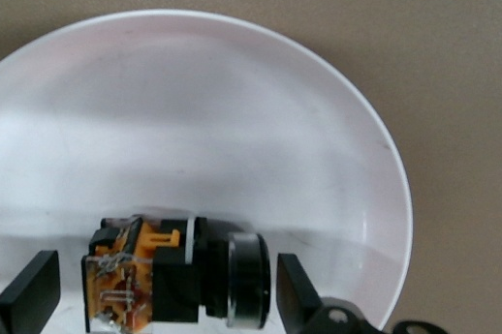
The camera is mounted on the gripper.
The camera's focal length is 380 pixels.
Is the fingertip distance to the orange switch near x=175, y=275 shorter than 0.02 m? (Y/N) N.
